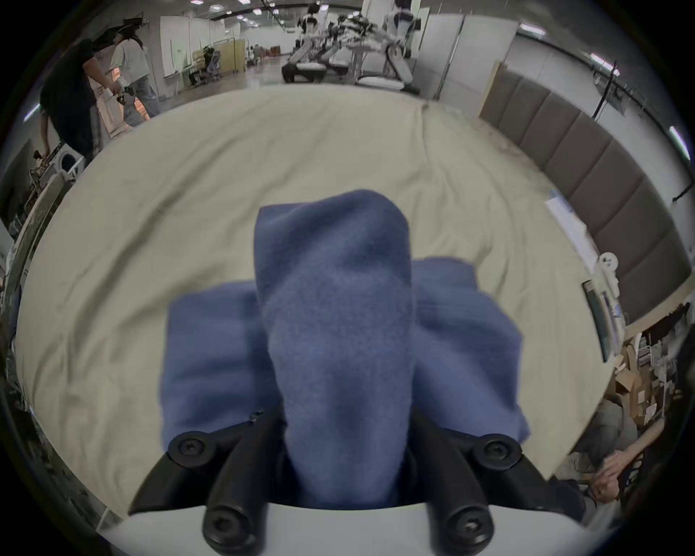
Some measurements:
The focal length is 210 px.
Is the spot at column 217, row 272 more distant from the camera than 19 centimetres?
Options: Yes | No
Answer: No
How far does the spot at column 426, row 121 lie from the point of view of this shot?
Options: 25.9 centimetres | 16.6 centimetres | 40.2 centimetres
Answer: 40.2 centimetres
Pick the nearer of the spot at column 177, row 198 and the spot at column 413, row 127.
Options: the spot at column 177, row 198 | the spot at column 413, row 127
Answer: the spot at column 177, row 198
